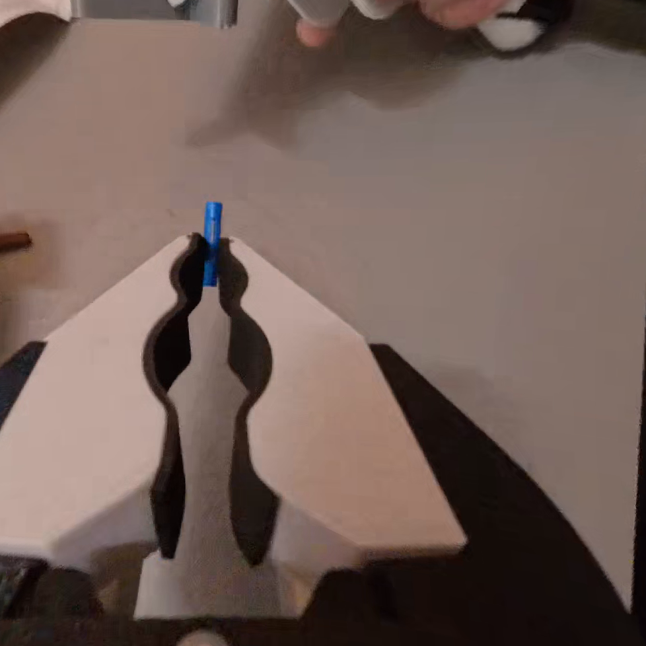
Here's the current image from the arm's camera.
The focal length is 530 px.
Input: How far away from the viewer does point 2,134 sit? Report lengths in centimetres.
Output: 18.4 centimetres.
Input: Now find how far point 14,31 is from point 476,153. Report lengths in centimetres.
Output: 19.7 centimetres.
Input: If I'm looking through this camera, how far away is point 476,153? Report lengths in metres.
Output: 0.225 metres.
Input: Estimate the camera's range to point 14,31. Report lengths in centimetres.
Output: 19.5 centimetres.
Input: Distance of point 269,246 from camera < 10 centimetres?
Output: No.
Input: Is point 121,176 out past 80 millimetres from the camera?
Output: Yes.
